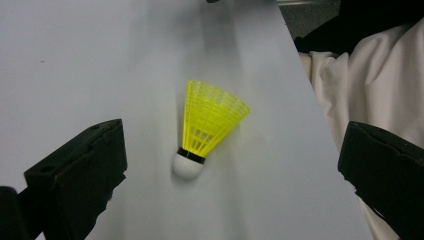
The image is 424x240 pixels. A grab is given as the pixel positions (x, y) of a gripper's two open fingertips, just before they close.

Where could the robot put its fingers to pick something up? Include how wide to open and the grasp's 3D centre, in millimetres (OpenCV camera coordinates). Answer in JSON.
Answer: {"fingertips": [[178, 105], [253, 123]], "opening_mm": 72, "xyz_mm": [3, -6, 203]}

